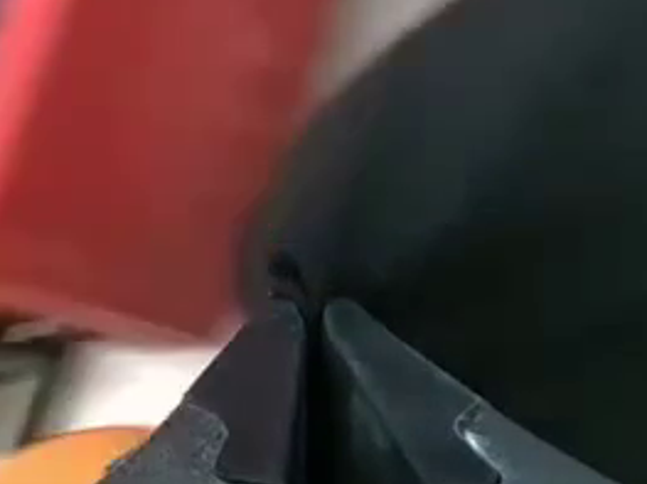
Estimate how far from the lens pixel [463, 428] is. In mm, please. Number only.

71

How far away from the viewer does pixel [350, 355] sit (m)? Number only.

0.087

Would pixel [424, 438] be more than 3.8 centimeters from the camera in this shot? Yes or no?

Yes

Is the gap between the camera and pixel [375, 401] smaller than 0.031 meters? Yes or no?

No

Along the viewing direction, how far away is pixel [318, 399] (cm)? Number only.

9.5

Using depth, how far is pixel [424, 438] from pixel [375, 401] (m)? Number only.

0.008

